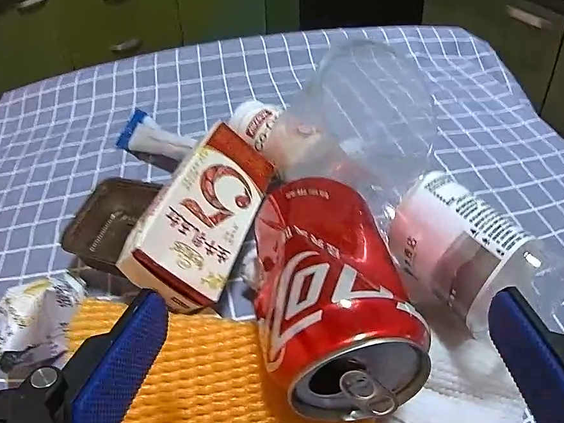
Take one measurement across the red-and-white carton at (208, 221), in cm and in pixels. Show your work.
True size ≈ 5.6 cm
Opposite edges: (160, 189), (243, 244)
Apparent size = √((243 - 160)² + (244 - 189)²) = 100 px
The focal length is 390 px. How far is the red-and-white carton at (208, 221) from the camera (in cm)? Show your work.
Depth = focal length × true size / apparent size = 390 × 5.6 / 100 = 21.8 cm
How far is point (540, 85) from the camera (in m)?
0.769
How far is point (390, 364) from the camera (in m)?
0.134
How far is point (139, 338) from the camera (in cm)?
9.1
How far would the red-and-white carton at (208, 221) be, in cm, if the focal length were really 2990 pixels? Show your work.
Depth = focal length × true size / apparent size = 2990 × 5.6 / 100 = 167.4 cm
